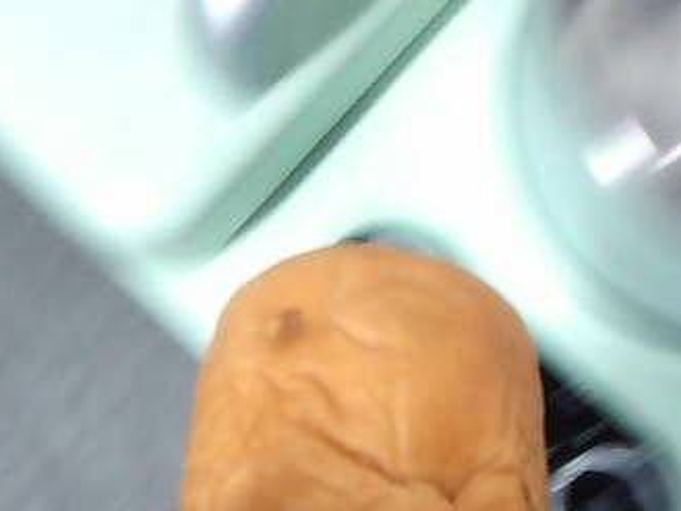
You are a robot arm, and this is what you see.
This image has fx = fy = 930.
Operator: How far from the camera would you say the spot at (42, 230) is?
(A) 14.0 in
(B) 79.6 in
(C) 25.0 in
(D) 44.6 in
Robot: (A)
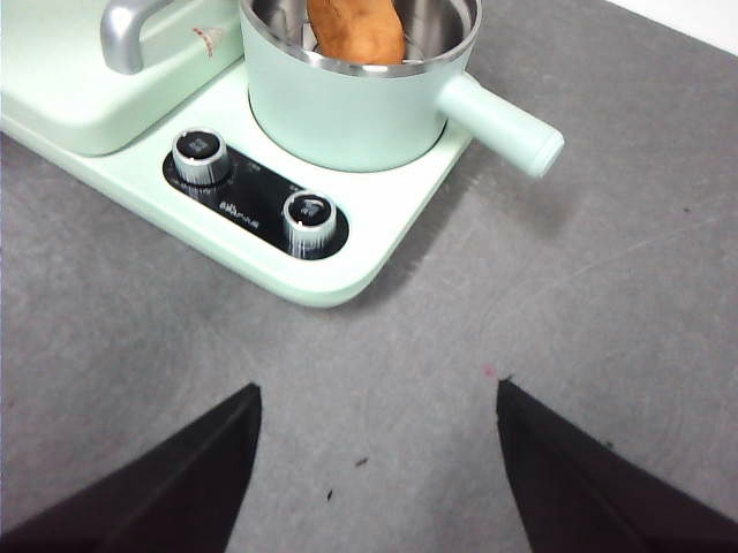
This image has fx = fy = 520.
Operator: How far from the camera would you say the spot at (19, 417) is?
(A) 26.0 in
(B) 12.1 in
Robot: (B)
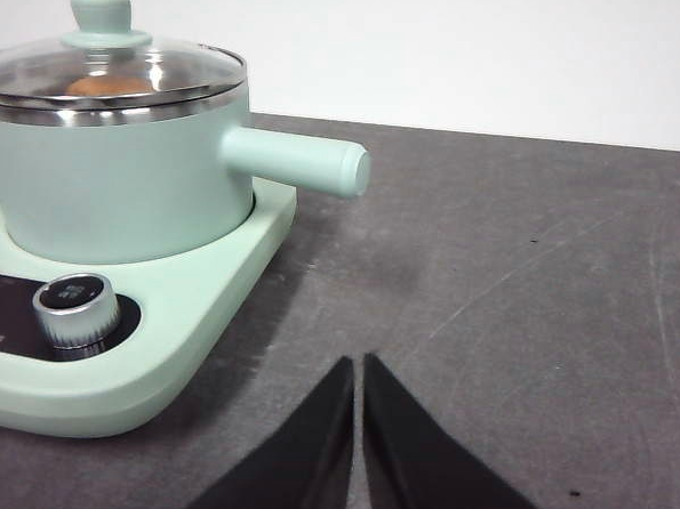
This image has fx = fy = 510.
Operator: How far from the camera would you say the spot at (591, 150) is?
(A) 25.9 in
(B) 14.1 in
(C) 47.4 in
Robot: (A)
